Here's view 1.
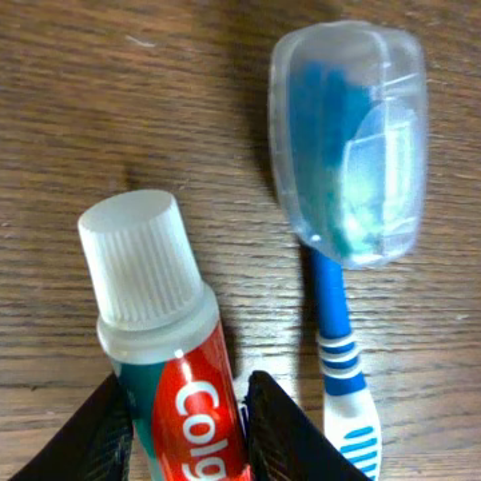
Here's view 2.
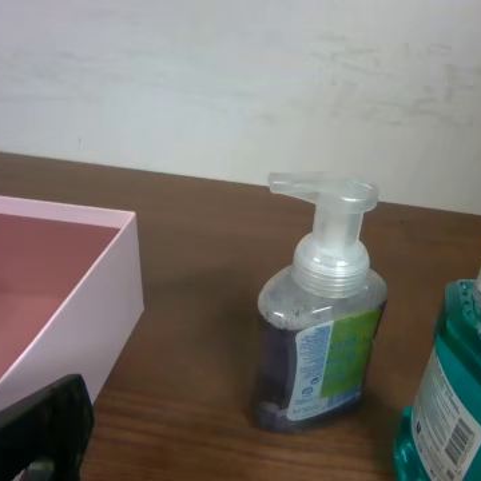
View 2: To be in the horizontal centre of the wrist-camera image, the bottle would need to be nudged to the left.
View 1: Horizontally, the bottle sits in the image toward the left.
